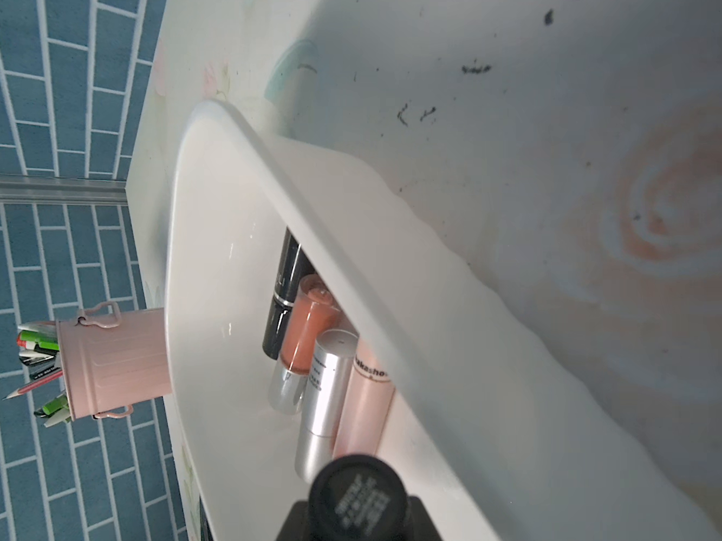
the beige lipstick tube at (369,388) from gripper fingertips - 0.054 meters
